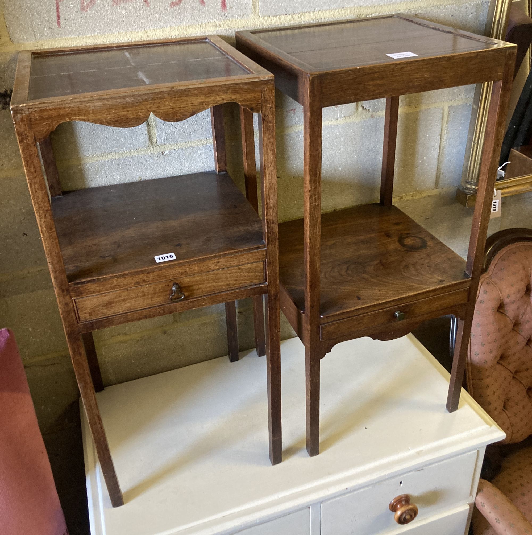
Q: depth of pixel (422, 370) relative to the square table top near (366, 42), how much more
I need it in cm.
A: 37
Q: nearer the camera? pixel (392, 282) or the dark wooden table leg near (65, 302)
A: dark wooden table leg near (65, 302)
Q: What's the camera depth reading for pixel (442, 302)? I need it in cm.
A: 161
